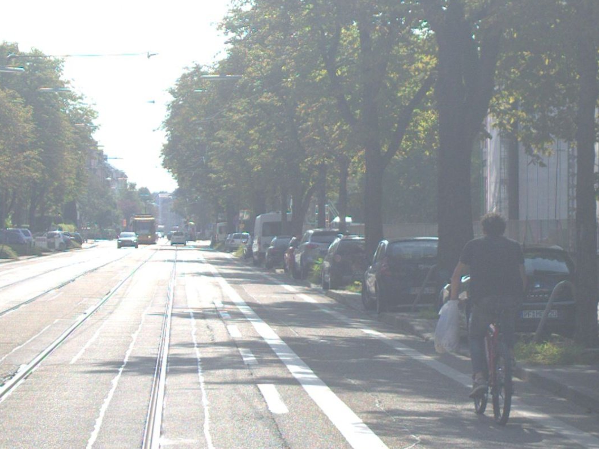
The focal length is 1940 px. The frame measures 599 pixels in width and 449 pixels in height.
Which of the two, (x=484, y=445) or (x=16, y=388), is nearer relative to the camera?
(x=484, y=445)

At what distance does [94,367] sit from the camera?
21.1 m

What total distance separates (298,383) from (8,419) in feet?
14.7

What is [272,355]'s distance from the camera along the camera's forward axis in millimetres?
23417

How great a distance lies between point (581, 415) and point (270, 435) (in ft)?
13.4

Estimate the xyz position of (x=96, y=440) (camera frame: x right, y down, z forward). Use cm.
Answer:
(-145, 153, 1382)

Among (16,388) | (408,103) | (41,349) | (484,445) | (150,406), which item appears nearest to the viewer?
(484,445)

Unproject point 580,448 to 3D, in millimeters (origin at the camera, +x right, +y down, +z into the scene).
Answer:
(2062, 1637, 14354)

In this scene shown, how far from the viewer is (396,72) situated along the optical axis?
4608 cm

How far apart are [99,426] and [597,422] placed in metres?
4.48

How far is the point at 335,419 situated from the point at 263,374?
477 centimetres

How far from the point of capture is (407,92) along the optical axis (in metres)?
48.9

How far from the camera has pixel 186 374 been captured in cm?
2042

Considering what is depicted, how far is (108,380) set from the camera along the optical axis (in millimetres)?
19411

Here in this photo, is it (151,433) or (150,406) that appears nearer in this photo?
(151,433)

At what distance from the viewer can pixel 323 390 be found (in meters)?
18.5

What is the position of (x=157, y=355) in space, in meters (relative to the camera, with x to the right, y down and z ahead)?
(-1.70, 1.56, 23.28)

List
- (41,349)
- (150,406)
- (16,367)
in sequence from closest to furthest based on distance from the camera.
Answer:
(150,406), (16,367), (41,349)

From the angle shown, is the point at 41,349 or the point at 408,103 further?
the point at 408,103

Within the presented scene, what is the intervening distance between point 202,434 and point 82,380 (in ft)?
17.8

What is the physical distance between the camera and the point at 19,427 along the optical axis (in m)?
14.7

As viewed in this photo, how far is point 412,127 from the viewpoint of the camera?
47.5 meters

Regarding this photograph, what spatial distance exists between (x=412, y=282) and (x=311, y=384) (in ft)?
62.5
